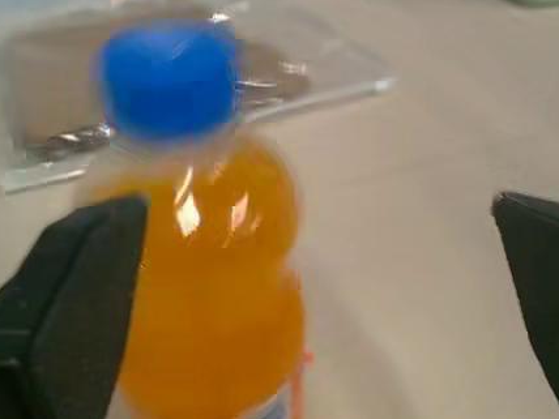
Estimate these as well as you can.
* **the spot at pixel (178,240) camera range:** 11.0 centimetres
* **depth of the spot at pixel (254,354):** 12.7 centimetres
* **the spot at pixel (162,37) or the spot at pixel (52,259) in front:** The spot at pixel (52,259)
* **nearer to lens (the spot at pixel (461,176) / the spot at pixel (271,377)):** The spot at pixel (271,377)
* **the spot at pixel (22,93) depth:** 36.3 centimetres
